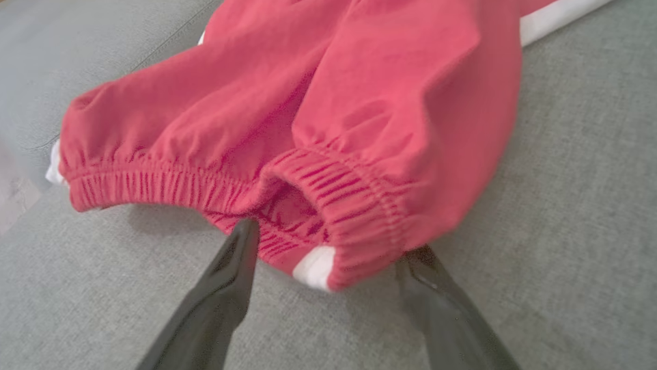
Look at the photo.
**In terms of distance from the camera, by what margin does pixel x=54, y=42 exceed pixel x=188, y=66?**
427 mm farther.

**What's the range from the camera to pixel x=388, y=353?**
It's roughly 102 mm from the lens.

**For pixel x=222, y=50 and pixel x=454, y=273, how much farther from the camera is the first?**
It's 54 mm farther away.

**Tell me how far into the scene pixel x=218, y=153 sits, measured from the camera.**
Approximately 138 mm.

**Estimate the camera's range to pixel x=415, y=178.**
Depth: 98 mm.

**need distance pixel x=388, y=353 to pixel x=188, y=66**
About 150 mm apart.

